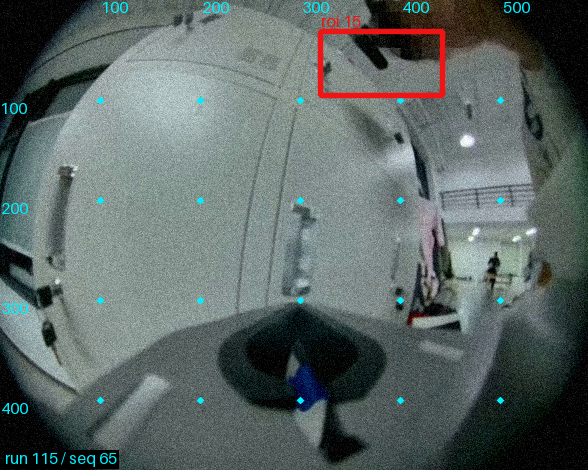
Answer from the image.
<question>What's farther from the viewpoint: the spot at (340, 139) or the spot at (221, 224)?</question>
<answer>The spot at (340, 139).</answer>
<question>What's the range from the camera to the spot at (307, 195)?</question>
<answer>6.6 in.</answer>
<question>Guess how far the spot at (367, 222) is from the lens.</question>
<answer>9.2 in.</answer>
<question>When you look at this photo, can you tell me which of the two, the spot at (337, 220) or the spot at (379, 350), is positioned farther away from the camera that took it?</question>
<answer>The spot at (337, 220).</answer>
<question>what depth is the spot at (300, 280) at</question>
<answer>6.4 in.</answer>
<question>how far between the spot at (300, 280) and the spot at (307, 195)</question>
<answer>4.2 in.</answer>
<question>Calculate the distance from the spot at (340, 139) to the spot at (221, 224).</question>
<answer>9.0 in.</answer>
